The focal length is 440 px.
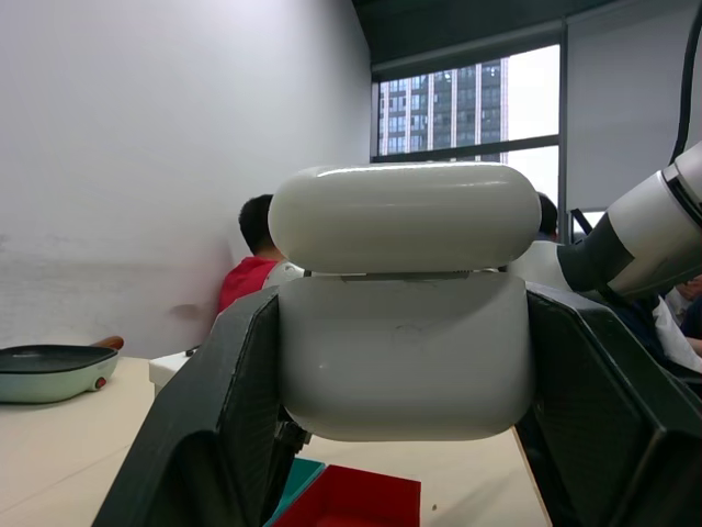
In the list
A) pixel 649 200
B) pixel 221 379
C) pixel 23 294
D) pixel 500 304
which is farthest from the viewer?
pixel 23 294

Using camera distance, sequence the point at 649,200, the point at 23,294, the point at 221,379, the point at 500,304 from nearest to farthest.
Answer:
the point at 221,379, the point at 500,304, the point at 649,200, the point at 23,294

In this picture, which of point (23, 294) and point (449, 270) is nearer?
point (449, 270)

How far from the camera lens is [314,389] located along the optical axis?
0.083m

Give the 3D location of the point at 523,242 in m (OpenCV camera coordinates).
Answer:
(0.033, -0.005, 0.081)

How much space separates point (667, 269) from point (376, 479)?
250 millimetres

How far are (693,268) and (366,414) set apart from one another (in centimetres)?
28.5

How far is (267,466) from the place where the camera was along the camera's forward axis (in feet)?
0.250

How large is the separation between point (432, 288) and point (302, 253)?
2.7 cm

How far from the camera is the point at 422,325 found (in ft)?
0.277

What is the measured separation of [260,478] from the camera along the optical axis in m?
0.072

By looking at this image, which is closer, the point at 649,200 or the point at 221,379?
the point at 221,379

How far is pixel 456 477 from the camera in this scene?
1.334 feet

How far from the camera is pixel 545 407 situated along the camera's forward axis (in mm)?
82

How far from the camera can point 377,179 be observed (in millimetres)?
79

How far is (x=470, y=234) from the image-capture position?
0.078 meters

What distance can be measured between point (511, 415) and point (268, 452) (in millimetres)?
45

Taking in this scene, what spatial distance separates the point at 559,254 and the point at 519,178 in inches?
10.86

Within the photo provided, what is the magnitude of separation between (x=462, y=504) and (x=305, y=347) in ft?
1.124

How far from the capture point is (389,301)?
87mm

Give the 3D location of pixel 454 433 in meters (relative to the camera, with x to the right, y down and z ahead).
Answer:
(0.020, 0.031, 0.082)

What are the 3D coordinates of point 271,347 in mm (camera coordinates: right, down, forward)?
(-15, 16, 86)

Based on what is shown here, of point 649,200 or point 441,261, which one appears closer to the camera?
point 441,261
